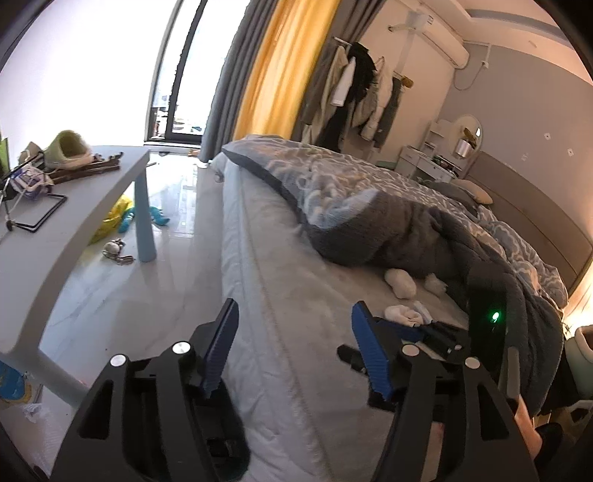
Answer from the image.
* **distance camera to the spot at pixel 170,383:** 0.06 m
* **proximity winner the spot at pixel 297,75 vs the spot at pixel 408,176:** The spot at pixel 297,75
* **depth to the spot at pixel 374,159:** 2.21 m
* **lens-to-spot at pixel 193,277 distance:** 0.83 m
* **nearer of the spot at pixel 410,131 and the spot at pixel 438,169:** The spot at pixel 438,169
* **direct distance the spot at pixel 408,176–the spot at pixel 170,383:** 2.62 m
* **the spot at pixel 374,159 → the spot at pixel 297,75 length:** 1.18 m
